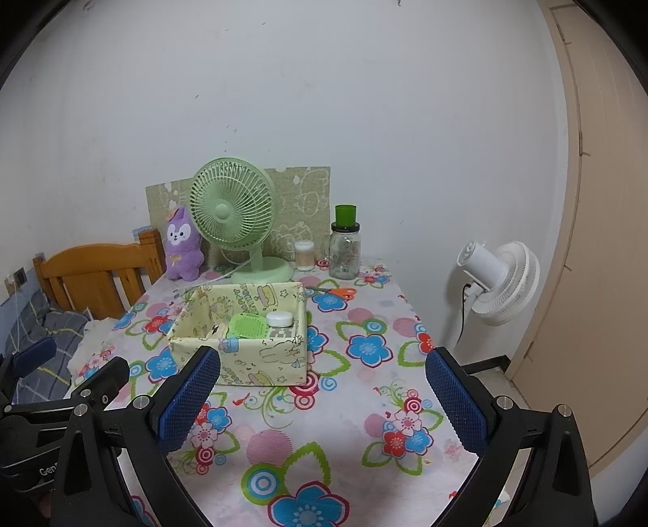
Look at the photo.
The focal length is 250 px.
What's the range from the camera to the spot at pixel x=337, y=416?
30.1 centimetres
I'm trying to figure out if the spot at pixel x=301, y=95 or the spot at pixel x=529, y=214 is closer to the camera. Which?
the spot at pixel x=301, y=95
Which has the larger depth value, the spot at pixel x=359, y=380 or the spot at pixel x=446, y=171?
the spot at pixel x=446, y=171
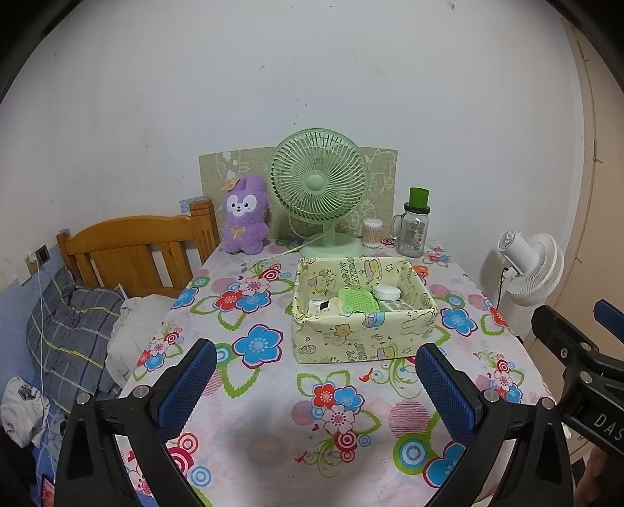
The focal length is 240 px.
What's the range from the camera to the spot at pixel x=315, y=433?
24.6 centimetres
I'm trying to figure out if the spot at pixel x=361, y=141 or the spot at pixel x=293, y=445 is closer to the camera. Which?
the spot at pixel x=293, y=445
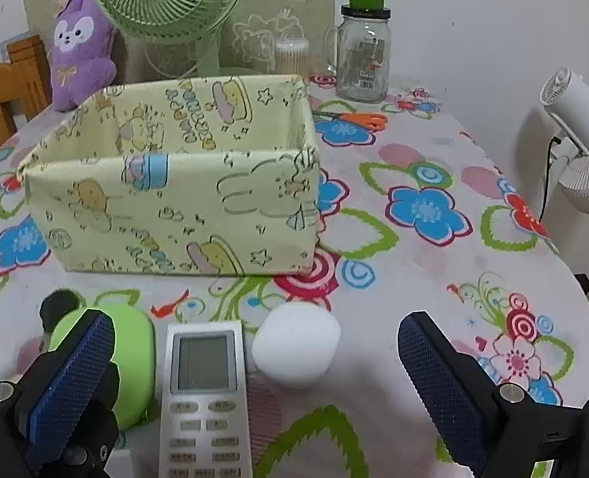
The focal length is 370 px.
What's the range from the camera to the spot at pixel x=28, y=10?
47.2 centimetres
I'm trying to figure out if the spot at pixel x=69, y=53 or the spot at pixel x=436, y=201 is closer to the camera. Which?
the spot at pixel x=436, y=201
